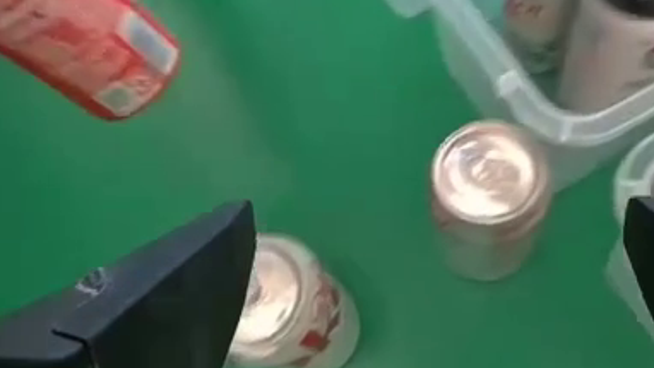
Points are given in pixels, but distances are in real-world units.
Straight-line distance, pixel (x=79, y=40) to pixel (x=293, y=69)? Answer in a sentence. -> Measured in 3D, the distance from pixel (x=79, y=40) to pixel (x=293, y=69) is 21cm.
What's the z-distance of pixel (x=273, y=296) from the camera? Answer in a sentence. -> The camera sees pixel (x=273, y=296) at a depth of 27cm.
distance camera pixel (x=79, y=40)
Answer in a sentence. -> Pixel (x=79, y=40) has a depth from the camera of 28cm.
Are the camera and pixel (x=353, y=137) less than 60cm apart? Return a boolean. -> True
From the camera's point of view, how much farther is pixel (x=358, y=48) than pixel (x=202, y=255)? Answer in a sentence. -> Depth-wise, pixel (x=358, y=48) exceeds pixel (x=202, y=255) by 37cm.
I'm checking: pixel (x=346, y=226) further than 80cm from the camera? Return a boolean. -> False
